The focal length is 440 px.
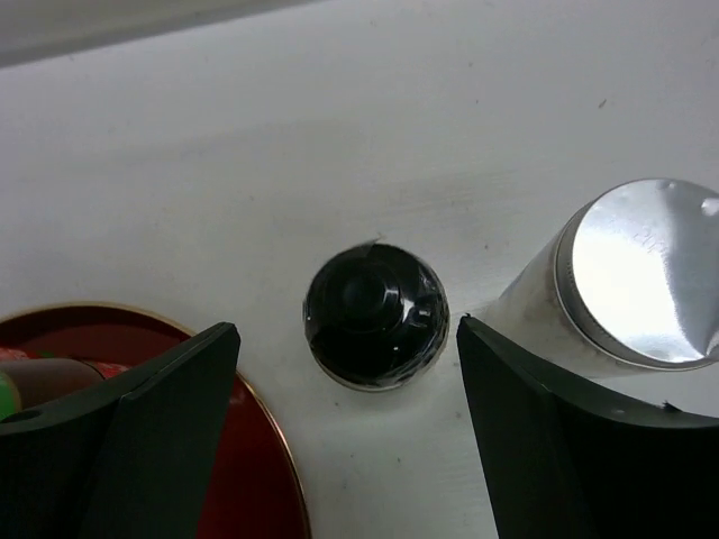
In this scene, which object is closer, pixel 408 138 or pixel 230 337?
pixel 230 337

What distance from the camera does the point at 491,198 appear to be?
0.29 metres

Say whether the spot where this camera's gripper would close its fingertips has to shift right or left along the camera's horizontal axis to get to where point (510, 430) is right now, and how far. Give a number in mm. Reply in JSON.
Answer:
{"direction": "right", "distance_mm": 38}

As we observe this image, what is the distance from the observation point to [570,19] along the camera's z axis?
1.070 ft

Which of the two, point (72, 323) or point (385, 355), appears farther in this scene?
point (72, 323)

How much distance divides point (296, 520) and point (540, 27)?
14.60 inches

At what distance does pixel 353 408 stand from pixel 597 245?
0.18 meters

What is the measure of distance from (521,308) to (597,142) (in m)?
0.18

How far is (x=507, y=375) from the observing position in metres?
0.10

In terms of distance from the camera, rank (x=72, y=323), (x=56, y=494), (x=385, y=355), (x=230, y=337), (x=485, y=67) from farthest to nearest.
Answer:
(x=485, y=67), (x=72, y=323), (x=385, y=355), (x=230, y=337), (x=56, y=494)

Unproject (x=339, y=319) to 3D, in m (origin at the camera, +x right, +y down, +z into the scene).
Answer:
(-0.007, 0.015, 0.148)

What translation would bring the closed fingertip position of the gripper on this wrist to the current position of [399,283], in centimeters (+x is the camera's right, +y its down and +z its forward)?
(1.9, -1.6, 1.1)

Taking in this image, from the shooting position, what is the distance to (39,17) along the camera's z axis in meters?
0.36

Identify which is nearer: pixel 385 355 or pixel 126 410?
pixel 126 410

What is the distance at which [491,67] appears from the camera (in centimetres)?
32.1

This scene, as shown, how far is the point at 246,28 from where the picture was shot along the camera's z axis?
0.35 meters

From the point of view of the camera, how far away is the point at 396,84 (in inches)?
12.75

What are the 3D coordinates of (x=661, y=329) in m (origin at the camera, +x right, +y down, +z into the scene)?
(0.083, 0.016, 0.121)

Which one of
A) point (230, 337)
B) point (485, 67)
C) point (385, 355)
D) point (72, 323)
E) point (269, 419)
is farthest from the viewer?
point (485, 67)

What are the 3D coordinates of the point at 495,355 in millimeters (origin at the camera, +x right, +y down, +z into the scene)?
(32, 20, 106)

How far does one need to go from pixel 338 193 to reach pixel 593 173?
0.562 feet

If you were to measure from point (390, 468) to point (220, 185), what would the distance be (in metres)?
0.22

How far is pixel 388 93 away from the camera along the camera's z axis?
322 mm

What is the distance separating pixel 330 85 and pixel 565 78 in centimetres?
17.0

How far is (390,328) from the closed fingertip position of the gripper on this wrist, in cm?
1.6

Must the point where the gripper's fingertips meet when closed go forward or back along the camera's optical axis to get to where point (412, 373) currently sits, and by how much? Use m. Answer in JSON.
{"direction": "forward", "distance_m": 0.021}

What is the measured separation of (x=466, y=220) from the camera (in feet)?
0.96
